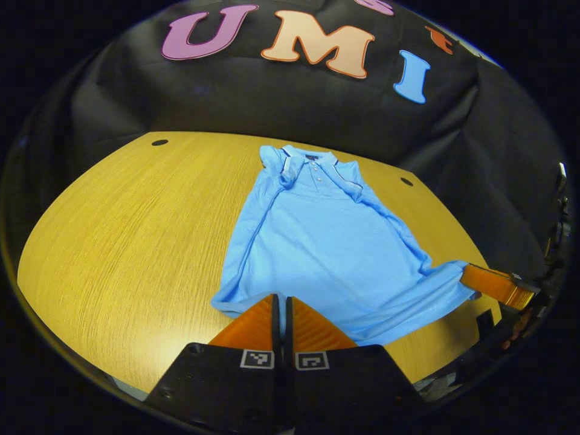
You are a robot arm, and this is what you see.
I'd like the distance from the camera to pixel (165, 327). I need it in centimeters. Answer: 13.3
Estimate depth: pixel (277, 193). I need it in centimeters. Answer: 33.5
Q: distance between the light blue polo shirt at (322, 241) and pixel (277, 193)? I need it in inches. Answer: 5.1
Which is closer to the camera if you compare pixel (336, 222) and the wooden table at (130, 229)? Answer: wooden table at (130, 229)
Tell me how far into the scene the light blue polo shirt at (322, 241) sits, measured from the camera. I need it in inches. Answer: 10.5
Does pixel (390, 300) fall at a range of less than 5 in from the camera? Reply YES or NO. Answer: NO
